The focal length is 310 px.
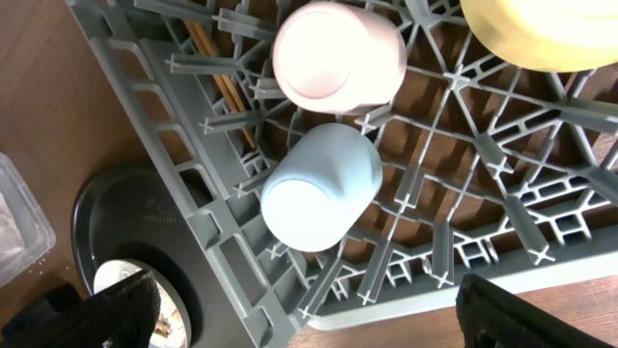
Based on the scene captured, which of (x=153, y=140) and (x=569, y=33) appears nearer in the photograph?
(x=569, y=33)

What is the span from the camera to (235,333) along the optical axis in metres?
0.415

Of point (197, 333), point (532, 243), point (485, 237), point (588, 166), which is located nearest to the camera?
point (532, 243)

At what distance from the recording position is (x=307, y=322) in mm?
326

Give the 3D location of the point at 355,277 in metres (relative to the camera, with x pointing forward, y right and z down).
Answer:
(0.320, 0.051, 0.107)

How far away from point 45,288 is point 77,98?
0.422 m

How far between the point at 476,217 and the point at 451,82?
11.6 centimetres

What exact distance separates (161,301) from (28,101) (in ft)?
1.198

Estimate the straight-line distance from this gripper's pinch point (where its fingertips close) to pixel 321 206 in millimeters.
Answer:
87

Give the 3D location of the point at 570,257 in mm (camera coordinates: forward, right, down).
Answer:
(222, 189, 61)

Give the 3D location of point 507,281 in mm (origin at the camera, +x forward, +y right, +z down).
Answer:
(240, 156, 84)

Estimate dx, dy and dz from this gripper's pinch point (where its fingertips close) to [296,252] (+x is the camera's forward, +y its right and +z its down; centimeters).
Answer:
(24.0, -1.0, 5.0)

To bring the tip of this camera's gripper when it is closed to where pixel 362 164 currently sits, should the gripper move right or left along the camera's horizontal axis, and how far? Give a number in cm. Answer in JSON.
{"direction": "right", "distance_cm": 3.9}

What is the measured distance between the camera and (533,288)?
23.4cm

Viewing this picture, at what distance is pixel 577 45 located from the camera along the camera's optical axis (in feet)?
0.474

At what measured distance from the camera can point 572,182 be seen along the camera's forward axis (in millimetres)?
224

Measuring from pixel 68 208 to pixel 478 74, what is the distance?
597 millimetres

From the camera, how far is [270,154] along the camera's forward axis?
1.036 ft

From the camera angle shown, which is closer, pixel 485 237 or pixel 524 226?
pixel 524 226

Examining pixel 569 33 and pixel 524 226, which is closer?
pixel 569 33

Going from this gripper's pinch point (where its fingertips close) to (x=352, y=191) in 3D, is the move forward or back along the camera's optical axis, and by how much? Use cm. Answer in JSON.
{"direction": "forward", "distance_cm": 9.7}

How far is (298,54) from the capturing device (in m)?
0.173

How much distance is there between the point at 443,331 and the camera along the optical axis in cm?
30.5

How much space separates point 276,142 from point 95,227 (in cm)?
35.9

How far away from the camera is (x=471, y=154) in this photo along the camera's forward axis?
25.4cm

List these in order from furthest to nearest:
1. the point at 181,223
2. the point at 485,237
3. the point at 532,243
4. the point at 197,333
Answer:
the point at 197,333
the point at 181,223
the point at 485,237
the point at 532,243

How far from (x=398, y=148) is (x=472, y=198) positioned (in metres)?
0.074
